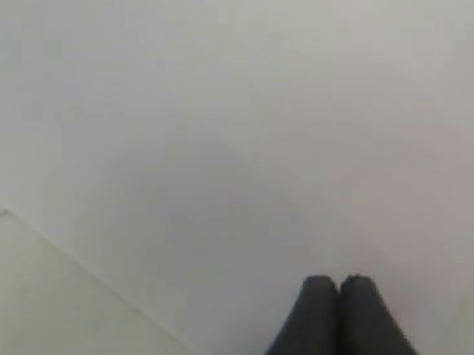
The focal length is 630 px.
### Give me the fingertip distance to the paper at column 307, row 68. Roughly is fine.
Around 0.06 m, I'd say.

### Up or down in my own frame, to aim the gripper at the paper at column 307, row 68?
It's up in the gripper's frame.

